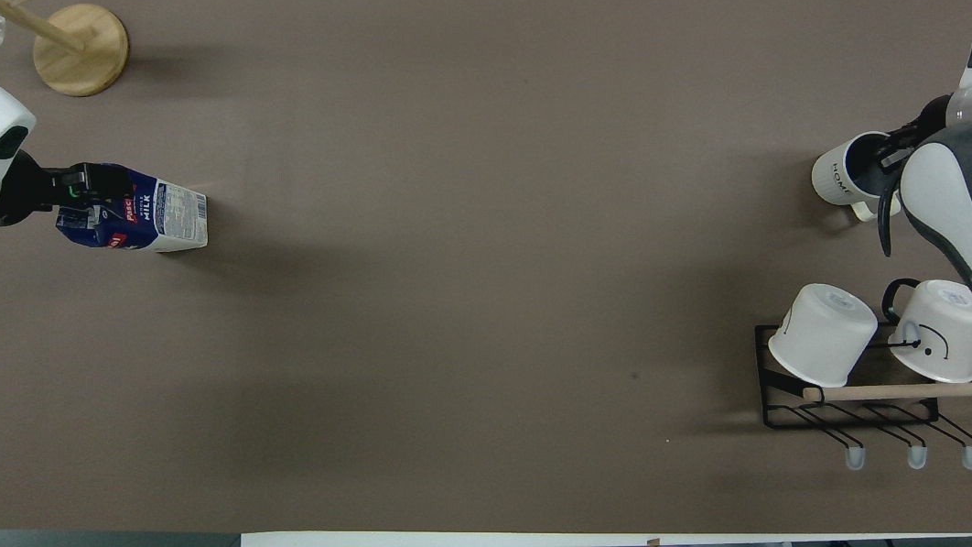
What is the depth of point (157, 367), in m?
0.835
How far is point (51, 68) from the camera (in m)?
0.876
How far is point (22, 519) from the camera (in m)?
0.810
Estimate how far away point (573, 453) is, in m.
0.819
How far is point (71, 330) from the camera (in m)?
0.841
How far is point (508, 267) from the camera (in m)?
0.850
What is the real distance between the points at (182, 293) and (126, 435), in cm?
19.3
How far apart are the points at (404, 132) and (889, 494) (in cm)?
80.2
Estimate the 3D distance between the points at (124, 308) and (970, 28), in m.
1.231
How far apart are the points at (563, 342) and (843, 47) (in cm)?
56.9
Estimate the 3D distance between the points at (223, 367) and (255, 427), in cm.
9.0
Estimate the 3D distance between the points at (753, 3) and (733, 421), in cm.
57.6
